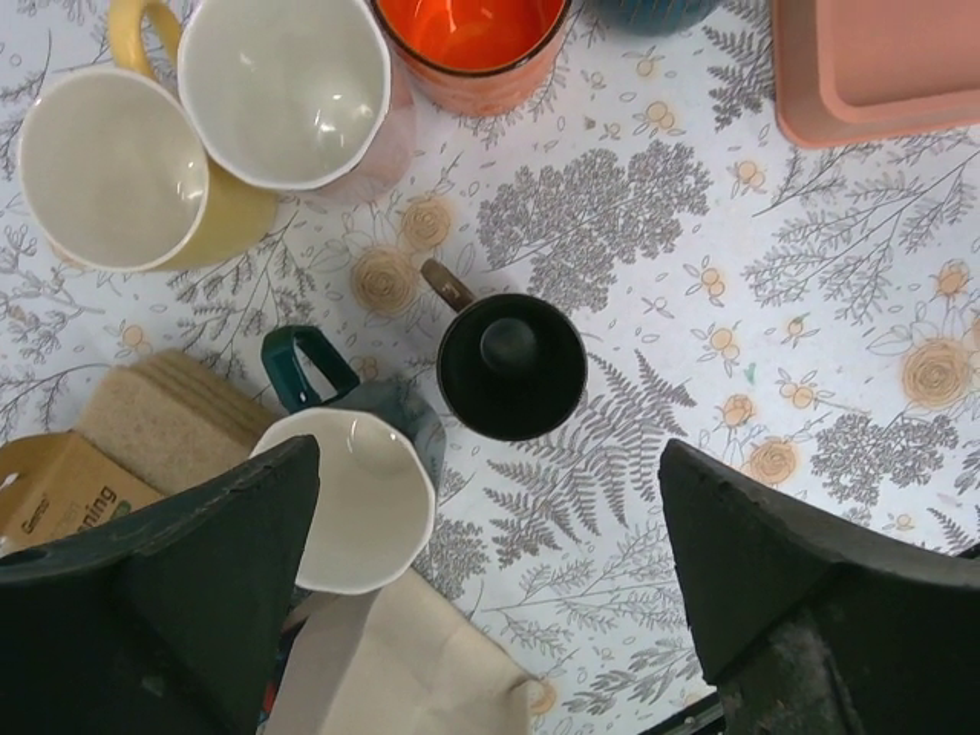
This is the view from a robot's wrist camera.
<question>Looking at this image, if the gripper moves 0.5 meters forward, will the fingertips stop short of the pink tray at (x=868, y=69)? Yes or no?</question>
<answer>no</answer>
<question>To back the gripper away from the pink tray at (x=868, y=69) along the image's horizontal axis, should it move left or right?</question>
<answer>left</answer>
<question>The mug at (x=512, y=366) won't move. To reach it, does the pink tray at (x=868, y=69) go up or down in the image?</question>
<answer>down</answer>
<question>In the frame, is the mug at (x=512, y=366) left or right of the gripper jaws?</question>
<answer>right</answer>
